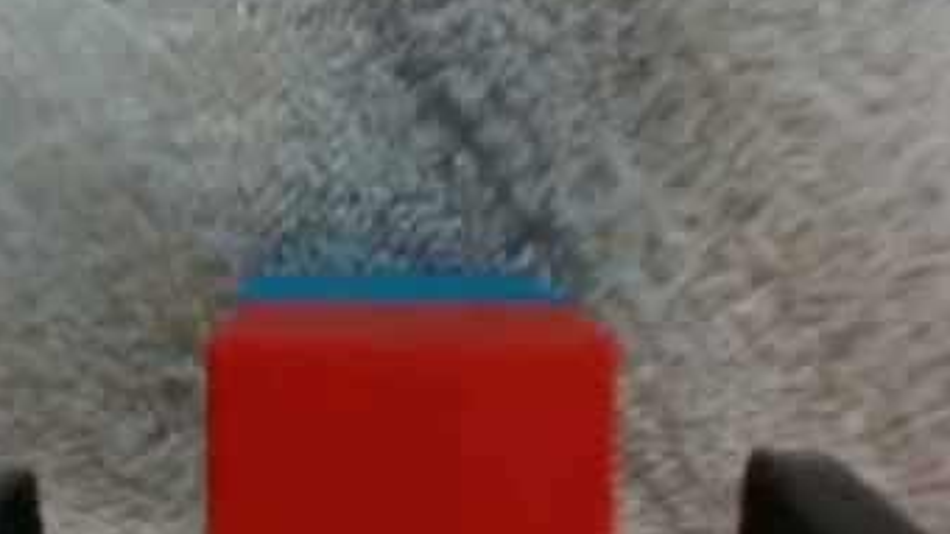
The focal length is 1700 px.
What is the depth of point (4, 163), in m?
0.24
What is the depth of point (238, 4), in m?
0.24
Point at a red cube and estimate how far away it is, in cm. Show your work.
Position in the image: (414, 527)
Endpoints: (208, 506), (613, 506)
Apparent size = 613 - 208 = 405 px
Physical size ~ 3.9 cm
Depth = focal length * physical size / apparent size = 1700 * 3.9 / 405 = 16.4 cm
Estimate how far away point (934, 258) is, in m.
0.23
